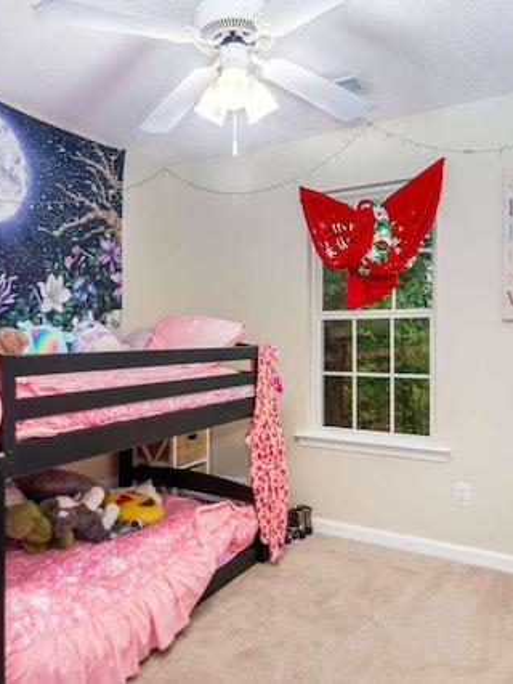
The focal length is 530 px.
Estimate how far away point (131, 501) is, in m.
2.688
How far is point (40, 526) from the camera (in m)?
2.221
